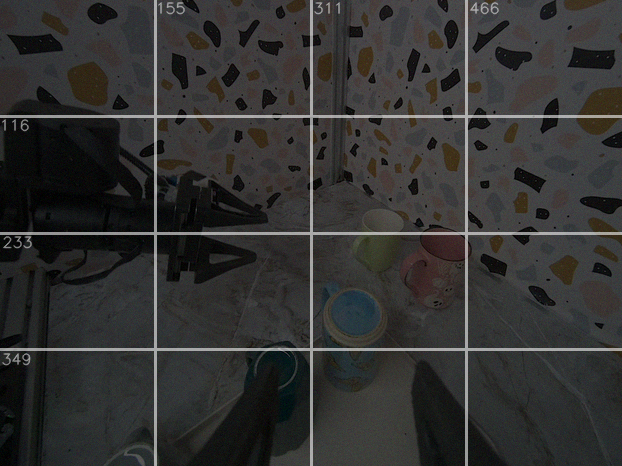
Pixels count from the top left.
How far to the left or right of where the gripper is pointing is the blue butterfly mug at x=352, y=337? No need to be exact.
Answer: Right 0.01 m
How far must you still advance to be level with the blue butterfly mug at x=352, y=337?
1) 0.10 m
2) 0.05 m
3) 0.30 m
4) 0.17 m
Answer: 4
